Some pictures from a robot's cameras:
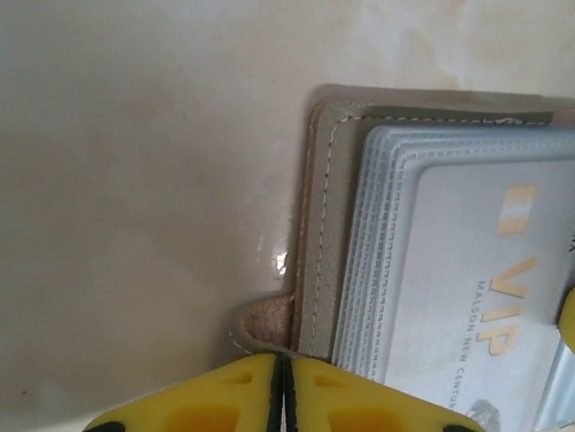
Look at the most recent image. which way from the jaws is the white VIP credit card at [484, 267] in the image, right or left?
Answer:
right
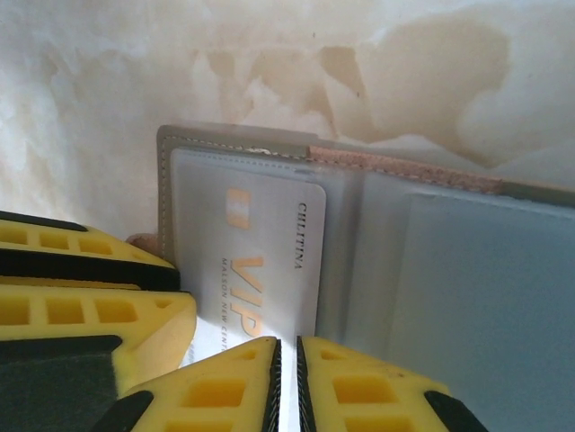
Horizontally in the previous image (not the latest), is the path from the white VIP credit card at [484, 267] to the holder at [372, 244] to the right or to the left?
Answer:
left
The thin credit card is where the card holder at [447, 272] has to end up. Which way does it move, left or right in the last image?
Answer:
left
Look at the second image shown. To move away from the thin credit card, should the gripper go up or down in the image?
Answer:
down
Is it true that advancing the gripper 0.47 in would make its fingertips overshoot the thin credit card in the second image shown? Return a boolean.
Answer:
false
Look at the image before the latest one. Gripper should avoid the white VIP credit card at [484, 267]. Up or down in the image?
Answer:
down
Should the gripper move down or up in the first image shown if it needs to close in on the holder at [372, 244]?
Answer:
up
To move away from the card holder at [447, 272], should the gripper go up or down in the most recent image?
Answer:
down
